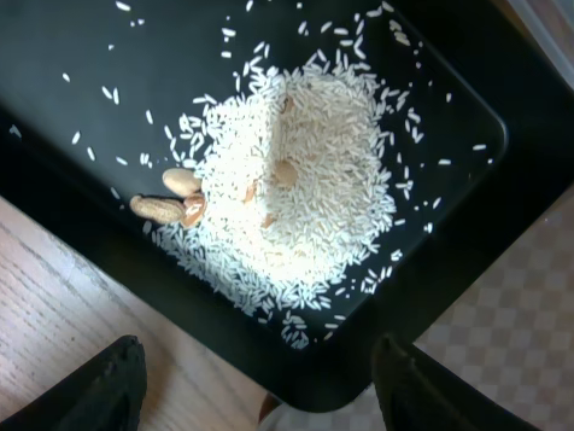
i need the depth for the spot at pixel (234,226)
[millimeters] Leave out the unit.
204
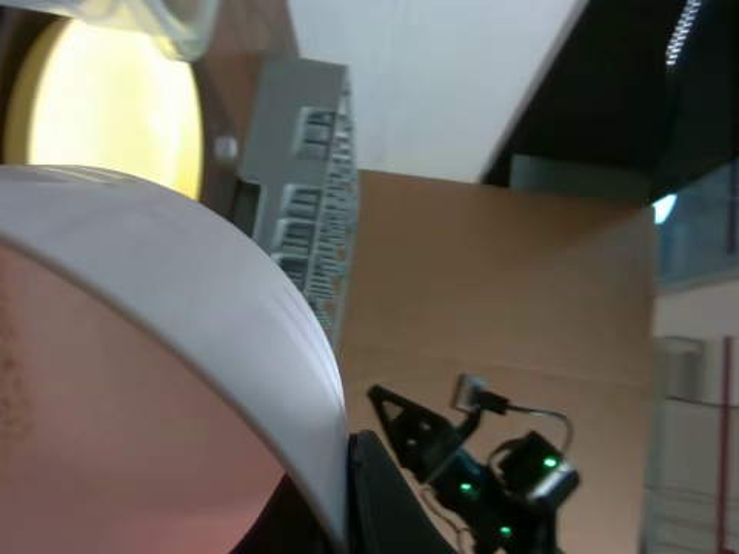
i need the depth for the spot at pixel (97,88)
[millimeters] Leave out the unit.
270
